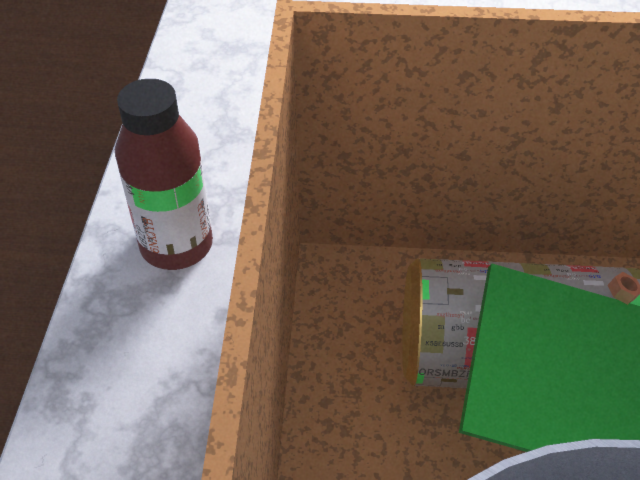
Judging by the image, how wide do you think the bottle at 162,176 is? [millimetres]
45 mm.
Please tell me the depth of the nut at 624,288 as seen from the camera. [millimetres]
390 mm.
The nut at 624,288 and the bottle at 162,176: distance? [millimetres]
239 mm.
